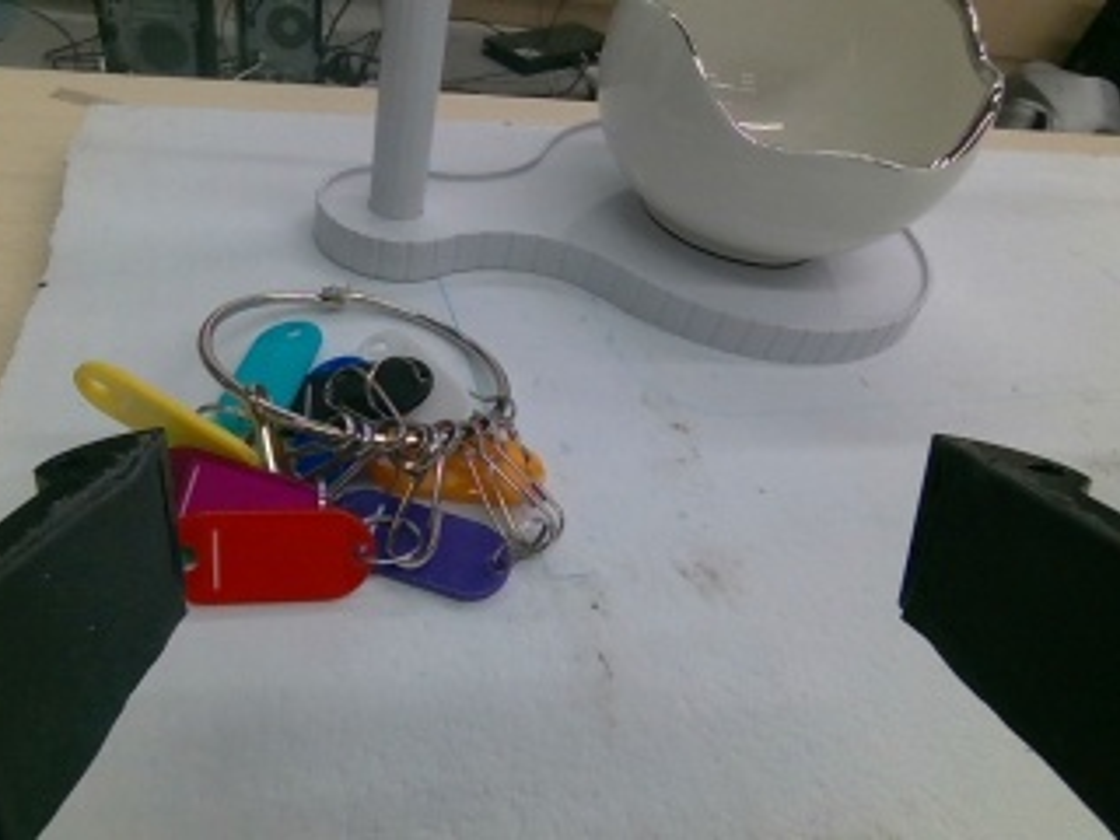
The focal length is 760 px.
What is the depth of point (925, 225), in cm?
37.2
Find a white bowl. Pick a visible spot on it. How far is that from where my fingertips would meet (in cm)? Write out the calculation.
Where the fingertips would meet: at (530, 470), depth ≈ 11.4 cm
White bowl: at (796, 113), depth ≈ 32.1 cm
Forward = object depth - fingertip depth = 32.1 - 11.4 = 20.7 cm
Right of the fingertips ≈ 13.1 cm
Down from the fingertips ≈ -13.8 cm
Straight-line distance = √(forward² + right² + down²) = √(20.7² + 13.1² + (-13.8)²) = 28.1 cm
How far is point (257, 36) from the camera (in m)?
1.514
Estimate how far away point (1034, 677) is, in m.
0.075
